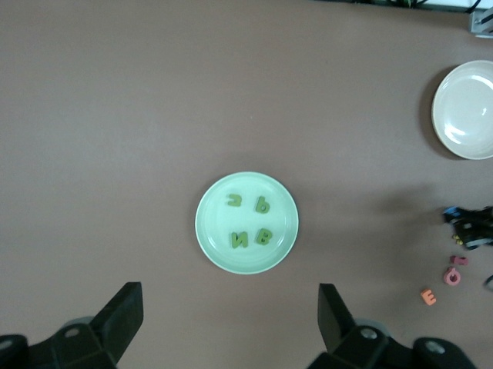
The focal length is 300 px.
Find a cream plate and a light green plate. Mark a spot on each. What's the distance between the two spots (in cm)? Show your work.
Cream plate: pixel (463, 103), depth: about 62.1 cm
Light green plate: pixel (247, 213), depth: about 59.7 cm
Offset in the image plane: about 50.7 cm
Depth offset = 62.1 - 59.7 = 2.4 cm
Distance = sqrt(offset in the image plane^2 + depth offset^2) = sqrt(50.7^2 + 2.4^2) = 50.8 cm
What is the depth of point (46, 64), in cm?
55.0
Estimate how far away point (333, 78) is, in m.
0.600
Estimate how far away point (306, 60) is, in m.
0.592
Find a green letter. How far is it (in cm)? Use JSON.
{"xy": [263, 207], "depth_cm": 59.5}
